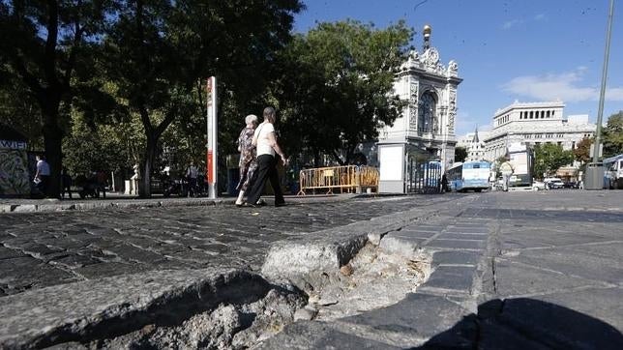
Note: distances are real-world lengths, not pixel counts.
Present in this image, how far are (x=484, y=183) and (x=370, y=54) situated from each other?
18.1 meters

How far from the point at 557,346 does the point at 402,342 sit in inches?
19.1

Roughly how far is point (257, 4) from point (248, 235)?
44.1 feet

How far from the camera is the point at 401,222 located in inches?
154

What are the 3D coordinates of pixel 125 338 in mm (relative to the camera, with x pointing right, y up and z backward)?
(-593, -522, -1290)

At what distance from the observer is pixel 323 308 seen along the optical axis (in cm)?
191

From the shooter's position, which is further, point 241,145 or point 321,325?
point 241,145

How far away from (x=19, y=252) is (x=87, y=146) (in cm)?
3831

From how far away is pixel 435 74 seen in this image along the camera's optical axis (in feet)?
192

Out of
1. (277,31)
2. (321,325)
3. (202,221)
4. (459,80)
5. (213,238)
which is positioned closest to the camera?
(321,325)

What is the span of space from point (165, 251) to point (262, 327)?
1.79 m

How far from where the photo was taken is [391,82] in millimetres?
26156

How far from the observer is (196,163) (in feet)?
99.7

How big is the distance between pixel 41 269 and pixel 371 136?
2651 cm

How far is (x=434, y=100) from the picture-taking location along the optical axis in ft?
197

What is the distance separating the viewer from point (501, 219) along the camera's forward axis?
195 inches

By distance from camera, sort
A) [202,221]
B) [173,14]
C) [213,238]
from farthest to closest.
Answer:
[173,14], [202,221], [213,238]

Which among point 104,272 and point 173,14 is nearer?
point 104,272

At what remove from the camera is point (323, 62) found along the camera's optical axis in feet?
79.6

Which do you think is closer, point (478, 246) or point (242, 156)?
point (478, 246)

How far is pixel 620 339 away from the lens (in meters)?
1.35

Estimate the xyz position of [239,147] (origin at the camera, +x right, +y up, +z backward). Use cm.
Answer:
(-151, 58, -850)

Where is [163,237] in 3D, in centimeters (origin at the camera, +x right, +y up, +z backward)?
(-145, -61, -395)
